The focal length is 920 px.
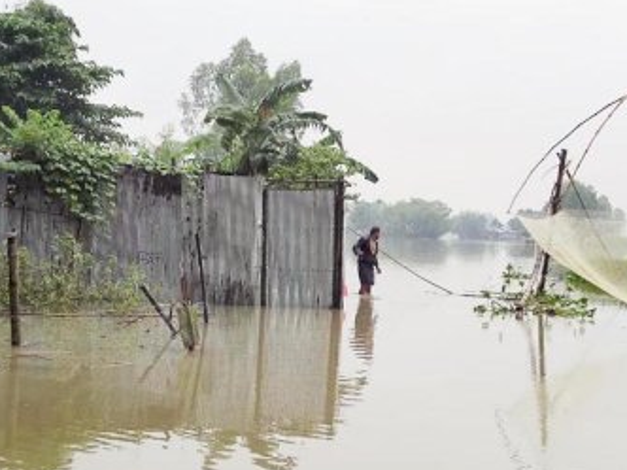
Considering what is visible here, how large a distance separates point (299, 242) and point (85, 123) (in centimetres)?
1609

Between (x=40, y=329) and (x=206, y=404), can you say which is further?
(x=40, y=329)

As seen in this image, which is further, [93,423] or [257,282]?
[257,282]

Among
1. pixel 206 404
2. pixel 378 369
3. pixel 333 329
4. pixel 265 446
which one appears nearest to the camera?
pixel 265 446

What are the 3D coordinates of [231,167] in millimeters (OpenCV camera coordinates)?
(-1906, -1576, 21758)

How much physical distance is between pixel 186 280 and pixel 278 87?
34.3ft

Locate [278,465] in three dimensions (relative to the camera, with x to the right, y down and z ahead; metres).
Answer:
(-0.18, 1.21, 4.82)

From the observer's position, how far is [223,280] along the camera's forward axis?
11.8 m

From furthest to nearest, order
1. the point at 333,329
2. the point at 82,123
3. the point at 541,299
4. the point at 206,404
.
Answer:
the point at 82,123
the point at 541,299
the point at 333,329
the point at 206,404

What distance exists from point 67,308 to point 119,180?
1.87m

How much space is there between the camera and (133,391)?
656 centimetres

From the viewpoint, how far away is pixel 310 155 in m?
20.4

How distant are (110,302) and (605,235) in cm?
570

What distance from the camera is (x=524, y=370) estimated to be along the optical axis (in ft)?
27.2

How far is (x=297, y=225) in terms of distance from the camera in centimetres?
1185

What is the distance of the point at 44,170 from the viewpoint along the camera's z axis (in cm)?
1113

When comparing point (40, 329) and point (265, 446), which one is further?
point (40, 329)

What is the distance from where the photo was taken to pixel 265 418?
595 cm

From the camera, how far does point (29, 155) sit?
11204 millimetres

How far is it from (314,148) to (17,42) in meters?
8.94

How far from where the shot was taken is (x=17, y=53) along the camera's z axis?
24891 mm

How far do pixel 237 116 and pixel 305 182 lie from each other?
974 cm

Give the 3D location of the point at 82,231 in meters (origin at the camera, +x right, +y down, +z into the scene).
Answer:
(-2.82, -0.04, 11.44)
